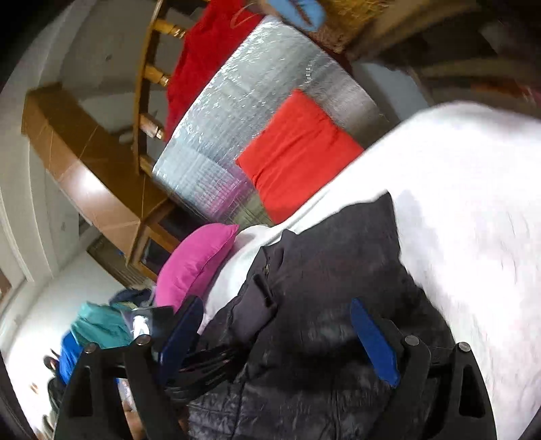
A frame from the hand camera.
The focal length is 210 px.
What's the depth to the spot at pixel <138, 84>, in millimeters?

Approximately 648 millimeters.

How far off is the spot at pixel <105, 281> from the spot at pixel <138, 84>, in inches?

144.6 inches or so.

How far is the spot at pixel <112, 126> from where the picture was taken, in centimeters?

Maybe 183.9 centimeters.

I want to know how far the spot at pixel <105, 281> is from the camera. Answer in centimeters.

I'd say 285.5 centimeters.

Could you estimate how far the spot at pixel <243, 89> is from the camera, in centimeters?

About 62.9 centimeters from the camera.

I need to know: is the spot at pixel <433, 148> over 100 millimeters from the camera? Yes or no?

yes

